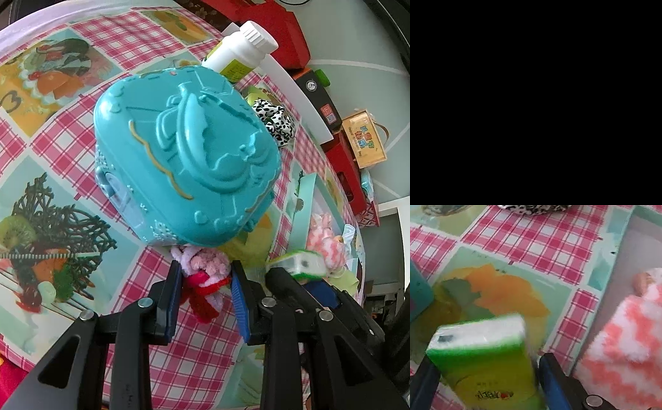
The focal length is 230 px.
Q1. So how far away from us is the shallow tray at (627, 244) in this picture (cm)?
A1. 19.9

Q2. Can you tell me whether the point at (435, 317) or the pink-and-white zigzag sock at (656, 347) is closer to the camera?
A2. pink-and-white zigzag sock at (656, 347)

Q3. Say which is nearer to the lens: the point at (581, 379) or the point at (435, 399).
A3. point at (581, 379)

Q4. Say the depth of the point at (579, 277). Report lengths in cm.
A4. 18.8

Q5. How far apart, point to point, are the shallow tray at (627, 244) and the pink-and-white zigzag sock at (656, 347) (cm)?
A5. 12.8

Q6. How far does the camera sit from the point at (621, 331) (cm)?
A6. 10.8

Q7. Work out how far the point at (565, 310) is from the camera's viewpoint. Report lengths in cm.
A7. 17.4

